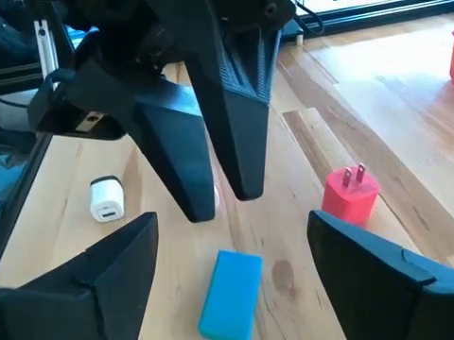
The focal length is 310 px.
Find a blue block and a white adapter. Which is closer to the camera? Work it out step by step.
Blue block: pixel (230, 302), depth ≈ 21.2 cm
White adapter: pixel (106, 189), depth ≈ 29.3 cm
Compare the depths: 21.2 < 29.3
Closer to the camera: blue block
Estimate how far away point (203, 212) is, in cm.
11.6
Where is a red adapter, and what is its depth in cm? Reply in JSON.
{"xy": [350, 193], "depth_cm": 24.2}
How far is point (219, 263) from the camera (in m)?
0.235
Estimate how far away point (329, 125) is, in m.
0.370
